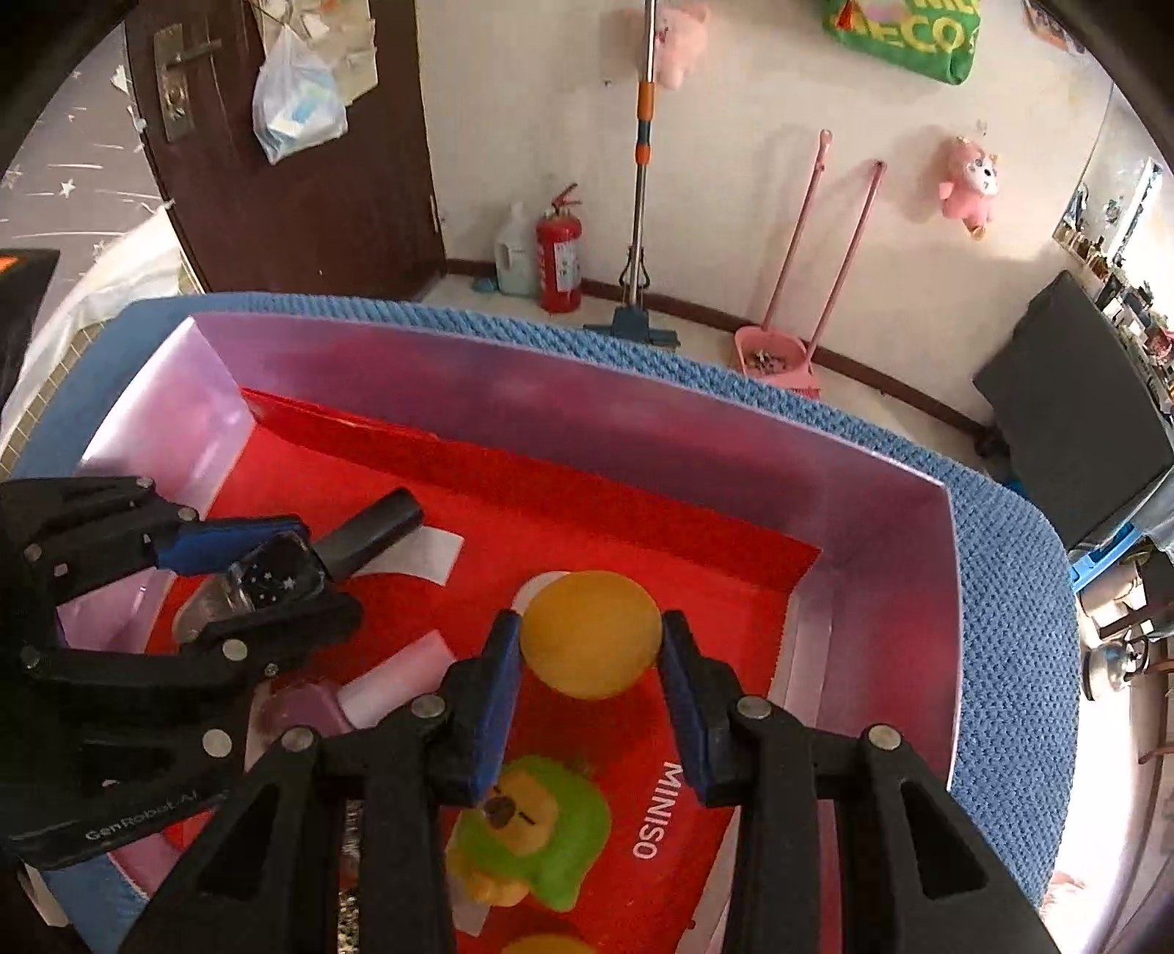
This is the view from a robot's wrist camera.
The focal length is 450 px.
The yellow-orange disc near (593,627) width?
36 millimeters

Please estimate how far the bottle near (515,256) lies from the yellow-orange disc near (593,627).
1316 millimeters

